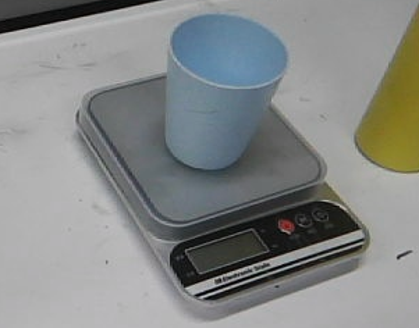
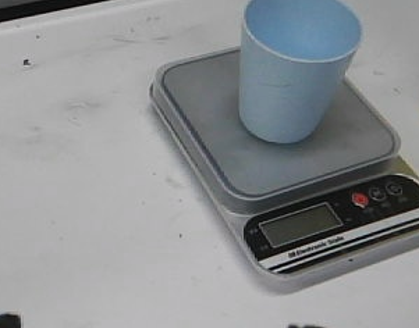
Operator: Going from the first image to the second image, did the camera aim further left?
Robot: yes
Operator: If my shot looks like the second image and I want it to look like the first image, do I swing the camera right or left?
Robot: right
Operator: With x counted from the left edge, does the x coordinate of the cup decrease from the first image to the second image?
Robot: no
